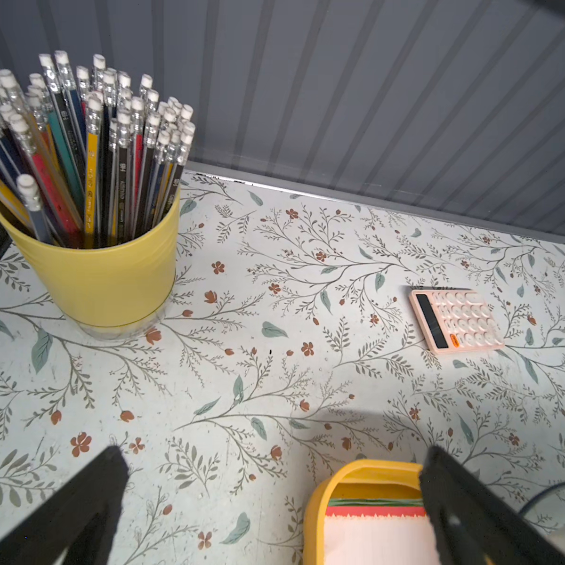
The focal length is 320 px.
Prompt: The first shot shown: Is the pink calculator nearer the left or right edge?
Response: Right

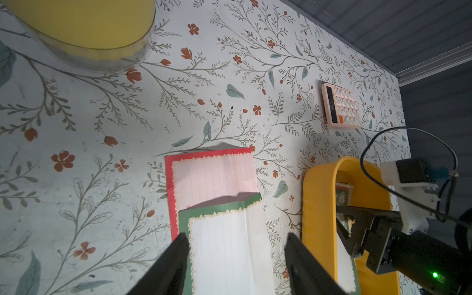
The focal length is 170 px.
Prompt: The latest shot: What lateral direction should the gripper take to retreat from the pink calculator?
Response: Left

